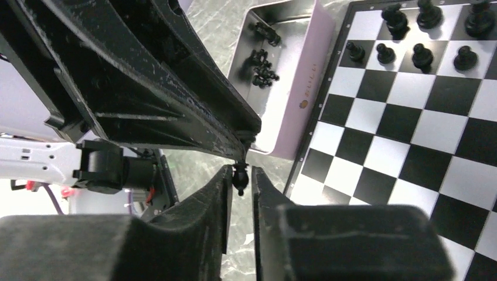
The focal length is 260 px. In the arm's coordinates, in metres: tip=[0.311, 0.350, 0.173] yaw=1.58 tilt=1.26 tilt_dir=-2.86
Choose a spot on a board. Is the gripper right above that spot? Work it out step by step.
Board: at (399, 143)
Spot straight below the gripper: (341, 189)
Gap right in the image ≈ 0.057 m
Gap up in the image ≈ 0.038 m
Image right, in the arm's axes = (cos(yaw), sin(yaw)) = (cos(1.58), sin(1.58)) = (-0.009, 1.000)
Image up, in the arm's axes = (-sin(yaw), cos(yaw)) = (-1.000, -0.009)
Move = gap right * image right + gap up * image up = 0.057 * (-0.009, 1.000) + 0.038 * (-1.000, -0.009) = (-0.039, 0.057) m
Goal = tip + move = (0.311, 0.350) + (-0.039, 0.057) = (0.272, 0.407) m
Length of the move = sqrt((-0.039)^2 + 0.057^2) = 0.069 m
Lined up (within 0.02 m)? 0.069 >= 0.02, so no
